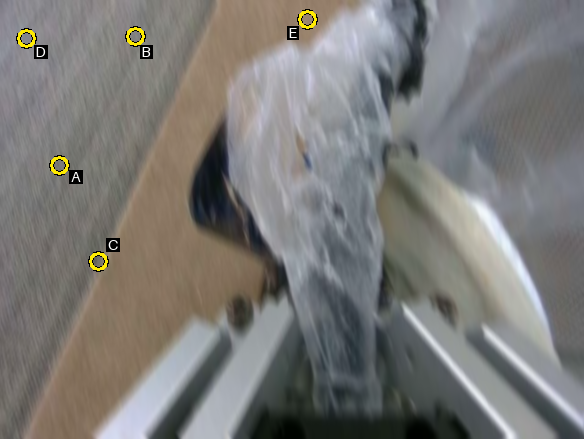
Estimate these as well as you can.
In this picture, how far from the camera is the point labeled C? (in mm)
Approximately 446 mm.
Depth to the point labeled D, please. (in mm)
Close to 540 mm.
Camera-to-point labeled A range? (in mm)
Looks like 481 mm.
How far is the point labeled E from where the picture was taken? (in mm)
Approximately 655 mm.
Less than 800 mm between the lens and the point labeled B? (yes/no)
Yes
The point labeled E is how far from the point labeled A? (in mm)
About 518 mm, straight-line.
